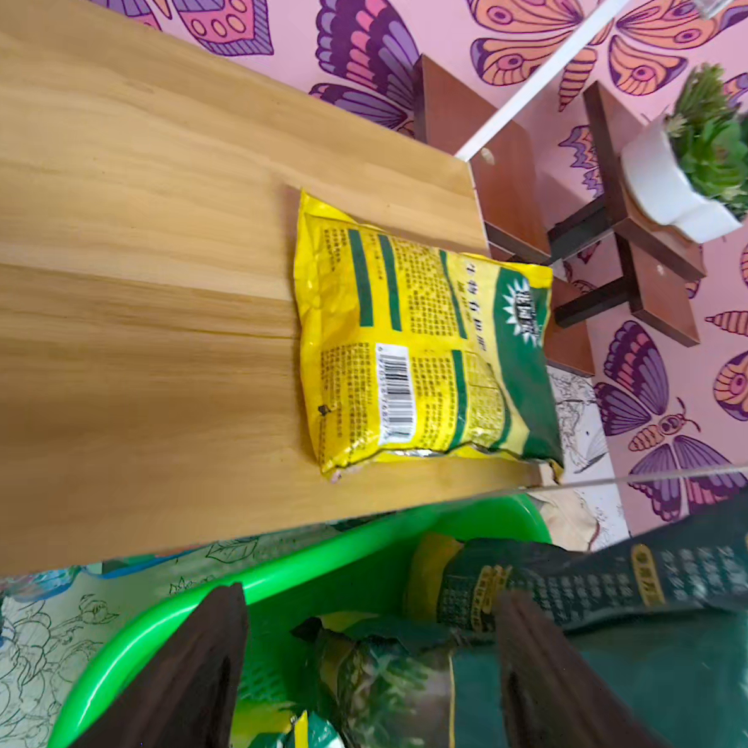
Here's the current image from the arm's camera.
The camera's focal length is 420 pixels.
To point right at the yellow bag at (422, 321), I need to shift 0.021 m to the right and 0.024 m up.
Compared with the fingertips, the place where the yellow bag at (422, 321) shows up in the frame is higher.
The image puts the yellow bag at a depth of 0.181 m.
